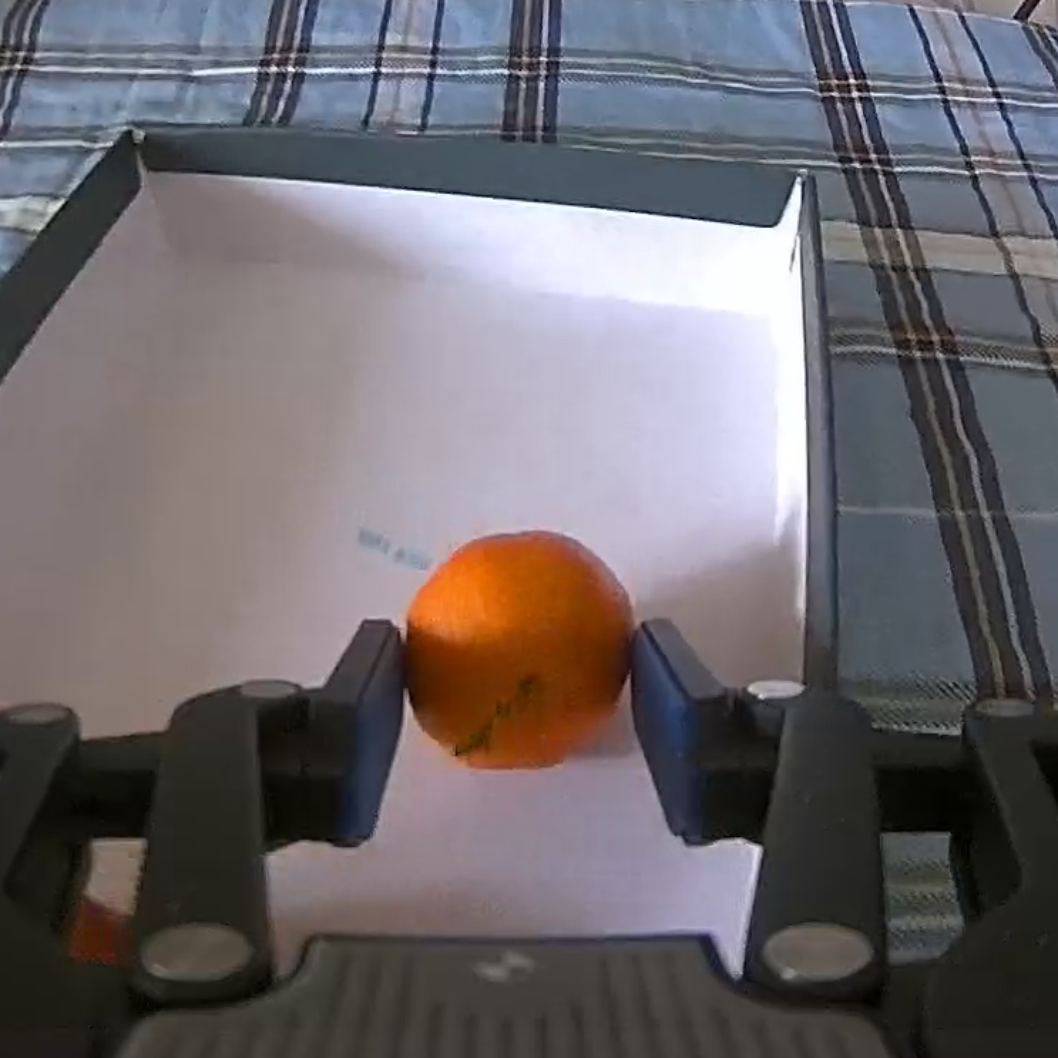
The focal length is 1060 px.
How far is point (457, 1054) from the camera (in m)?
0.05
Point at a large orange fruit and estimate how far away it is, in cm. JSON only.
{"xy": [520, 630], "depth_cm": 13.5}
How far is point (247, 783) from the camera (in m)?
0.08
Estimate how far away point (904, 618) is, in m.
0.19
